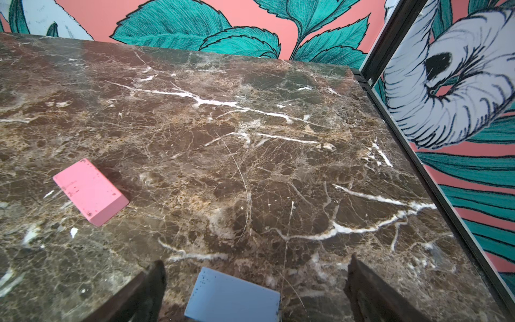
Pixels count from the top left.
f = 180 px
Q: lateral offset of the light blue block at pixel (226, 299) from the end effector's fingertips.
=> 2.1 cm left
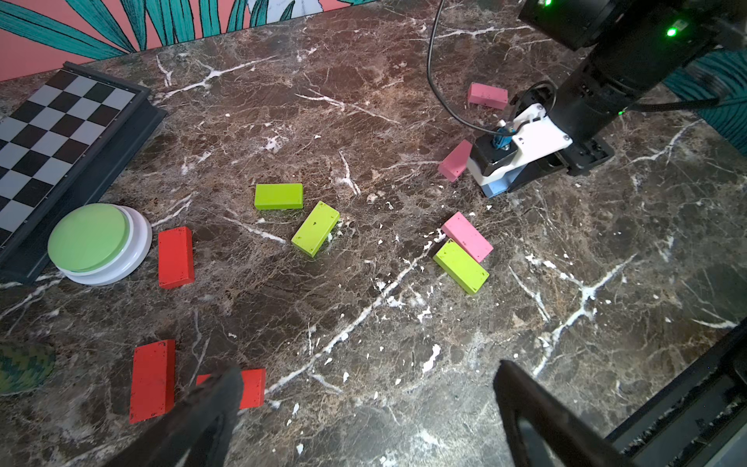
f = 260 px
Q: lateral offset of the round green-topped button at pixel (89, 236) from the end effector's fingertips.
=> 28.9 cm left
